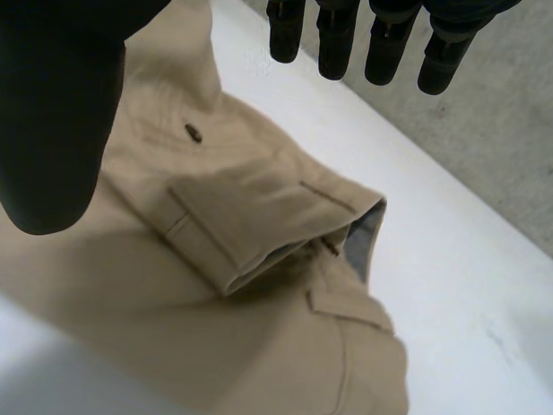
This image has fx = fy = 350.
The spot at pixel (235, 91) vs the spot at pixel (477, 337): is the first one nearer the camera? No
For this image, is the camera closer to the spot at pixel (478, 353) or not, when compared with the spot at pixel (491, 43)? Yes
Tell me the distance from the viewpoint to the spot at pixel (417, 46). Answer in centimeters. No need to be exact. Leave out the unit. 63
